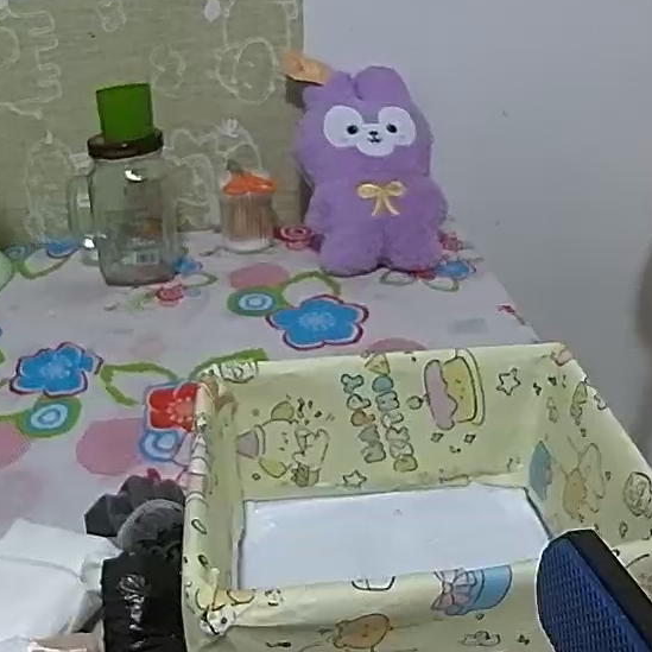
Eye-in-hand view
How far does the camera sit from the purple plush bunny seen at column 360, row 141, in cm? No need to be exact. Seen from the camera, the purple plush bunny seen at column 360, row 141 lies at a depth of 68cm.
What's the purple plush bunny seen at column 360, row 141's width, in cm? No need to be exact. The width across the purple plush bunny seen at column 360, row 141 works out to 12cm.
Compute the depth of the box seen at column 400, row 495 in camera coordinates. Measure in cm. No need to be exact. The range from the camera to the box seen at column 400, row 495 is 40cm.
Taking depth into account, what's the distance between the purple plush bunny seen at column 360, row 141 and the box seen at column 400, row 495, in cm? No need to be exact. The estimated distance from the box seen at column 400, row 495 to the purple plush bunny seen at column 360, row 141 is 39cm.
